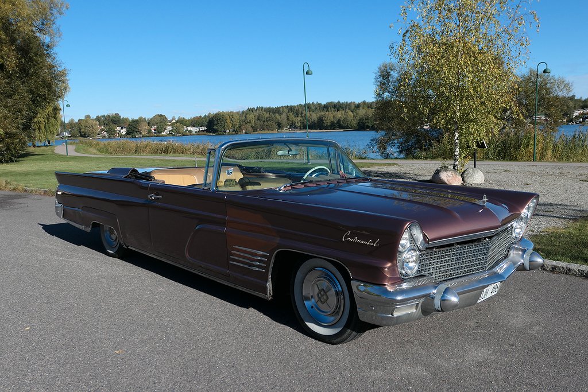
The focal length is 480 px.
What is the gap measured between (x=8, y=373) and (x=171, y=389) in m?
1.13

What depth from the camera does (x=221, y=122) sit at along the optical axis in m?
30.9

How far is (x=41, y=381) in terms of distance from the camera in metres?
2.95

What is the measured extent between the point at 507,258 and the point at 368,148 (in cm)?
3131

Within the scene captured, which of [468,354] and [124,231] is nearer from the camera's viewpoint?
[468,354]

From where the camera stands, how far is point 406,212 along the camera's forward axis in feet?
10.7

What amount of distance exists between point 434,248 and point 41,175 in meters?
17.7

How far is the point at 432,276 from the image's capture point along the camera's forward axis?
3184 mm

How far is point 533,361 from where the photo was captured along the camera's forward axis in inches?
121

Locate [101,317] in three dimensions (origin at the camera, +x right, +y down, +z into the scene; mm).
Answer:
(-1602, 1016, 3998)

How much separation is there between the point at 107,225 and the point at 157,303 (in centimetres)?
158

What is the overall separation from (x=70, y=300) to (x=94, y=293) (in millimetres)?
229

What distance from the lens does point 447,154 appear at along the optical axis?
1475 cm

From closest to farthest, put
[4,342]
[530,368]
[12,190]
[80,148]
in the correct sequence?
1. [530,368]
2. [4,342]
3. [12,190]
4. [80,148]

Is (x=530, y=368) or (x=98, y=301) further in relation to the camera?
(x=98, y=301)

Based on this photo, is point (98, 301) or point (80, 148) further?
point (80, 148)

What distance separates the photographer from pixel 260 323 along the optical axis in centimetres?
380

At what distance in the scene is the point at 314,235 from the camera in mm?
3254

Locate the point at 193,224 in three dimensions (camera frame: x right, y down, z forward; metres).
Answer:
(-0.88, 0.25, 4.20)

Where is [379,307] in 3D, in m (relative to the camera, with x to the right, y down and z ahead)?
(0.53, 0.69, 2.94)

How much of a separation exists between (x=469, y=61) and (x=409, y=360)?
33.7ft

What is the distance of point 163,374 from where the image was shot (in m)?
3.01

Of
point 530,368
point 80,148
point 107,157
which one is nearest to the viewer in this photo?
point 530,368
